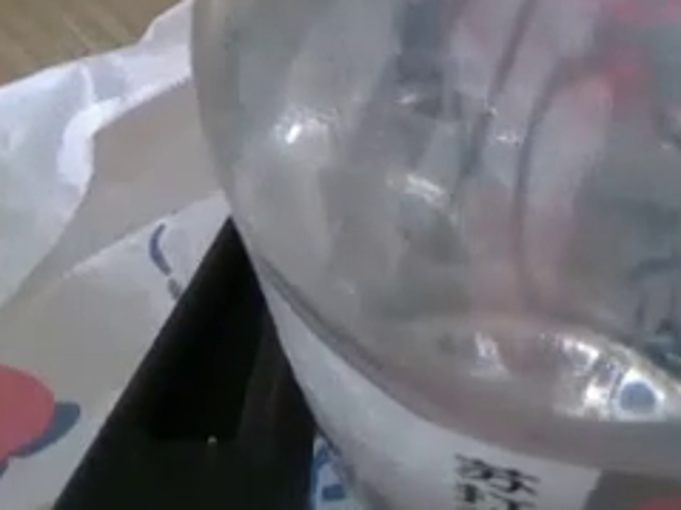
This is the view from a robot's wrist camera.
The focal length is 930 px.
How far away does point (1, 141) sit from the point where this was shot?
Around 7.1 in.
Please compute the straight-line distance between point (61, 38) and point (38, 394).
4.3 in or so.
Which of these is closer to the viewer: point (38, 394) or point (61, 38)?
Closer: point (38, 394)
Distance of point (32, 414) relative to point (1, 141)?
Close to 2.0 in.
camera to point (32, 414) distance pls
About 7.0 in from the camera.
